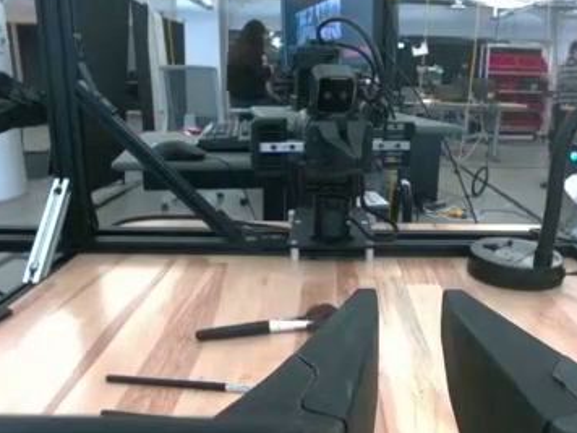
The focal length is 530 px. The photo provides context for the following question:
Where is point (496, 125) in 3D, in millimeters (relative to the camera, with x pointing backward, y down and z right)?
(-4527, -822, 1881)

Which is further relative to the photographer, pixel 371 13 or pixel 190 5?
pixel 190 5

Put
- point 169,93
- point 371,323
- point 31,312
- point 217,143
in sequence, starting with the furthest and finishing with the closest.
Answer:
point 169,93 → point 217,143 → point 31,312 → point 371,323

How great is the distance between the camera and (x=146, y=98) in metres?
4.149

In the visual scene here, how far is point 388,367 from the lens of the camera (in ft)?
1.534

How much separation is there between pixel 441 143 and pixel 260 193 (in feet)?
1.664

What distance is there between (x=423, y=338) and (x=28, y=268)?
19.17 inches

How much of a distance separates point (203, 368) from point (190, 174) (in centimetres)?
70.1

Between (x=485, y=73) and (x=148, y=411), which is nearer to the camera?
(x=148, y=411)

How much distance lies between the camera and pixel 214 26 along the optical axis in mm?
4822

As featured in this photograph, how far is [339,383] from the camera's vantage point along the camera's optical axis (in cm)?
6.6

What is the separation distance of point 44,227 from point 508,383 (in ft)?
2.418

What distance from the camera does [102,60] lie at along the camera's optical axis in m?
3.726

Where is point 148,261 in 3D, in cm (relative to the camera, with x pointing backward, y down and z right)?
(-74.9, 6.2, -18.8)

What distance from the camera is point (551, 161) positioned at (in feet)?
2.032

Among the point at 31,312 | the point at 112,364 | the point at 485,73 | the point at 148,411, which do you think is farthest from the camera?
the point at 485,73

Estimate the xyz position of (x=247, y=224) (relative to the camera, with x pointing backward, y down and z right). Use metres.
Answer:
(-0.835, 0.012, -0.061)

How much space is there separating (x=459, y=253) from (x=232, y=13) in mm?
4550

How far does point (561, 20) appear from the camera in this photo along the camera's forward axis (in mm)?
4588

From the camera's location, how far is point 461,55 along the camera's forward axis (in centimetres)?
454.2

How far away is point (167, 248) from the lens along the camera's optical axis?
0.783 metres

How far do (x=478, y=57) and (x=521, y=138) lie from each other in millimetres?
902

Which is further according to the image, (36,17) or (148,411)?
(36,17)
